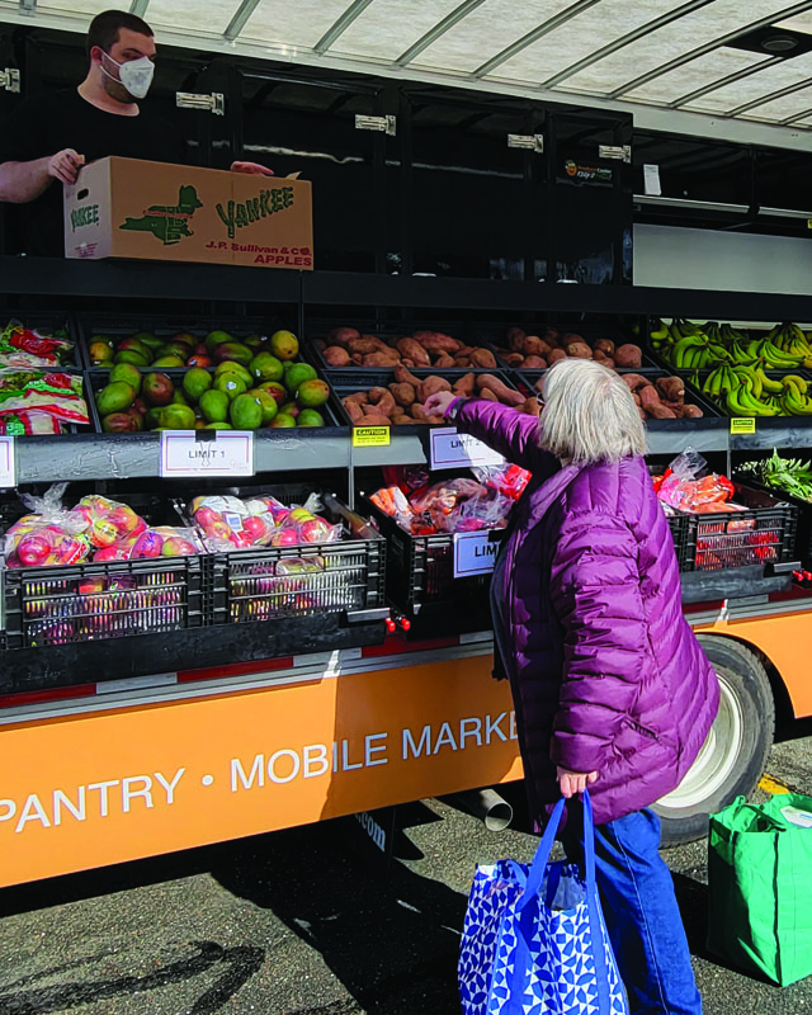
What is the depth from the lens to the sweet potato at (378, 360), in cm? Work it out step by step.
Opposite edges: (362, 360), (399, 359)
Real span parallel to the image plane ≈ 15.8 cm
Span in the image = √((399 − 362)² + (360 − 359)²) = 37 px
Focal length ≈ 910 px
Depth = focal length × real span ÷ span in the image = 910 × 15.8 ÷ 37 = 388.6 cm
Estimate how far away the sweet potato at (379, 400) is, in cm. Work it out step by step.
Opposite edges: (381, 387), (381, 415)
Real span parallel to the image plane ≈ 11.3 cm
Span in the image = 415 − 387 = 28 px
Depth = focal length × real span ÷ span in the image = 910 × 11.3 ÷ 28 = 367.2 cm
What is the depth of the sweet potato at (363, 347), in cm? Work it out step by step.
Opposite edges: (349, 350), (382, 342)
Real span parallel to the image plane ≈ 14.7 cm
Span in the image = √((382 − 349)² + (350 − 342)²) = 34 px
Depth = focal length × real span ÷ span in the image = 910 × 14.7 ÷ 34 = 393.4 cm
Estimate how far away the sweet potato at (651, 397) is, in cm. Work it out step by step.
Opposite edges: (648, 383), (662, 407)
Real span parallel to the image plane ≈ 12.2 cm
Span in the image = √((662 − 648)² + (407 − 383)²) = 28 px
Depth = focal length × real span ÷ span in the image = 910 × 12.2 ÷ 28 = 396.5 cm
